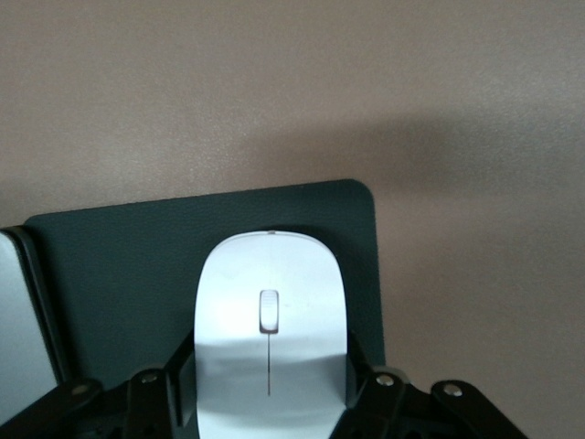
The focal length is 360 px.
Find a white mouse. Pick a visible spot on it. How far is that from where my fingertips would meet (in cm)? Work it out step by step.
Where the fingertips would meet: at (273, 357), depth ≈ 16.4 cm
White mouse: at (271, 322), depth ≈ 13.3 cm
Forward = object depth - fingertip depth = 13.3 - 16.4 = -3.1 cm
Right of the fingertips ≈ 0.1 cm
Down from the fingertips ≈ -2.5 cm
Straight-line distance = √(forward² + right² + down²) = √((-3.1)² + 0.1² + (-2.5)²) = 4.0 cm
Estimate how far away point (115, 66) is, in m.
0.148
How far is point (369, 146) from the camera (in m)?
0.148
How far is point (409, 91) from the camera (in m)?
0.144
